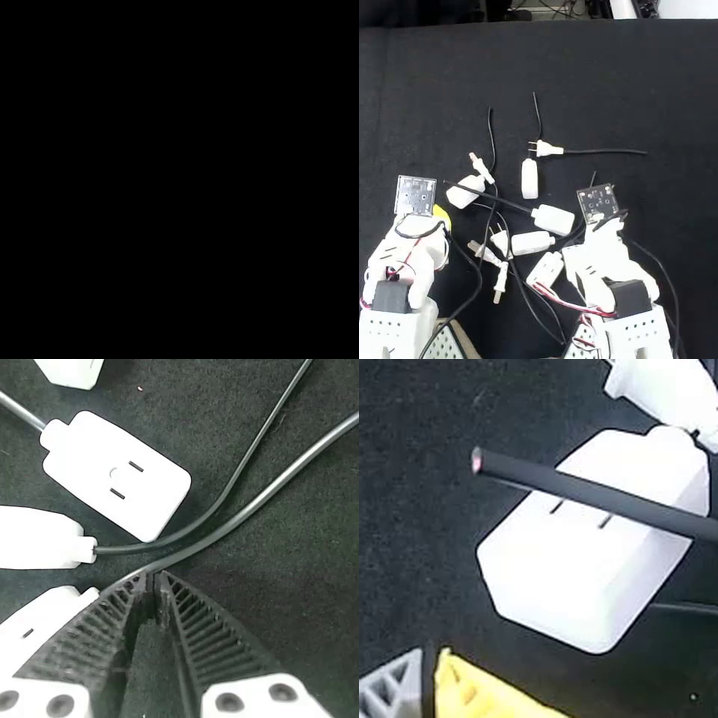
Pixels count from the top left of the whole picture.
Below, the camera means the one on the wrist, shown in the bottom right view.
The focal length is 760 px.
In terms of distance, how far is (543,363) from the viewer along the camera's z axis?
0.200 meters

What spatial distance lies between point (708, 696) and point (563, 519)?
5.1cm

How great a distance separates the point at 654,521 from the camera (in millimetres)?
148

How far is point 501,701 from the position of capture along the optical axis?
4.53 inches

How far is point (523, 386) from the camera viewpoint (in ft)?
0.645

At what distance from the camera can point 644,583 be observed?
0.152m

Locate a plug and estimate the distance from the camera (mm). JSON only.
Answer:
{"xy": [656, 363], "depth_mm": 174}

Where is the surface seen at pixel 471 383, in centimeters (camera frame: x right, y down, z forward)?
(-1.7, -4.0, 19.6)

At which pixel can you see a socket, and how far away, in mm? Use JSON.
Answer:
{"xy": [597, 541], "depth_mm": 151}

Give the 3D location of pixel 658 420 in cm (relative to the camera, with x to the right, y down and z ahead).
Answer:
(2.8, -2.7, 18.2)

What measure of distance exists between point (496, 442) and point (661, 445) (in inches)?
1.67

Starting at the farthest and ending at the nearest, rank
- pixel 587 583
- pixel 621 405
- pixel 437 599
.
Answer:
1. pixel 621 405
2. pixel 437 599
3. pixel 587 583

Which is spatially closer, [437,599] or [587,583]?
[587,583]

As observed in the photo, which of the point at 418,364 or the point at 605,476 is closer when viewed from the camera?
the point at 605,476

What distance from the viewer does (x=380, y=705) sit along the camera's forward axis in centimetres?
11.0

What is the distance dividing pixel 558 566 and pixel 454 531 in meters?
0.040

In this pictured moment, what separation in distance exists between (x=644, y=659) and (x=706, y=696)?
0.015m

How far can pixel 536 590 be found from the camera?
0.149m

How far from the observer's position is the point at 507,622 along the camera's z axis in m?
0.172
